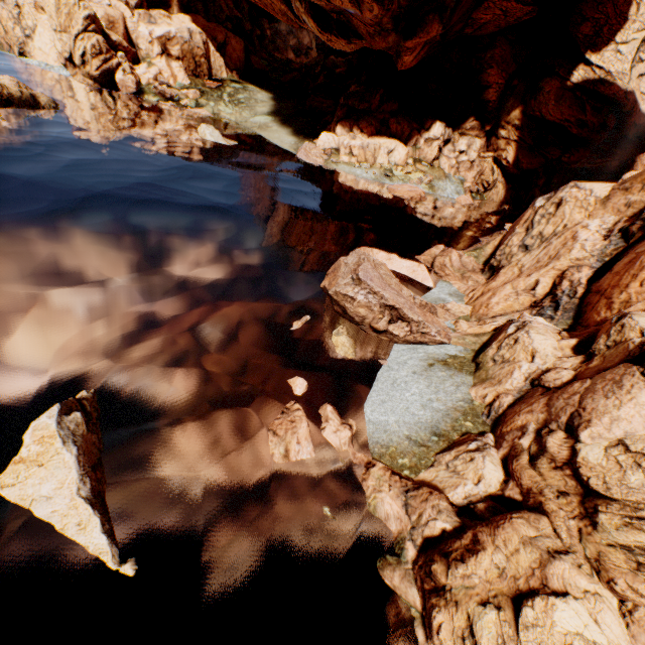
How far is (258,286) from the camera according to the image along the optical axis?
1355 cm

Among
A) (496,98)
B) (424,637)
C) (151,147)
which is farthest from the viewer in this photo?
(496,98)

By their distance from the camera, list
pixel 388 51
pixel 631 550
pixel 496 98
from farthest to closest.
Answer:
1. pixel 496 98
2. pixel 388 51
3. pixel 631 550

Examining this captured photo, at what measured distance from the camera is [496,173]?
1636 inches

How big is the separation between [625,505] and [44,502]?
1034cm

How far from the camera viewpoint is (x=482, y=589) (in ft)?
17.4

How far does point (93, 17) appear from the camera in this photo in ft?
114

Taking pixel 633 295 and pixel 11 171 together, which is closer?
pixel 633 295

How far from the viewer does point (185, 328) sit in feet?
34.9

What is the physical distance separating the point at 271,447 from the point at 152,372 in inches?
156

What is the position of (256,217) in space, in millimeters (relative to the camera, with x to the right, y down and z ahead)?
(-3956, -6312, 19328)

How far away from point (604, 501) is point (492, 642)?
3.09m

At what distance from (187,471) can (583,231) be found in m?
16.7

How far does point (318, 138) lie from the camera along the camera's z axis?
37250 millimetres

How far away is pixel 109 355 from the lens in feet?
29.7

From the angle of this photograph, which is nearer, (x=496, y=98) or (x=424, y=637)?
(x=424, y=637)

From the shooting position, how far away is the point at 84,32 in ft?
115

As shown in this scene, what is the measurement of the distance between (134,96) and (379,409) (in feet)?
159

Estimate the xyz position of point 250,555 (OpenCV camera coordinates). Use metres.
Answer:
(-1.40, 4.52, 6.25)

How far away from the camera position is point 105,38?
3784 centimetres

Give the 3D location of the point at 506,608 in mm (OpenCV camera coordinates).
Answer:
(2909, 4520, 5102)

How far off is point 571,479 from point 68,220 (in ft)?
63.1
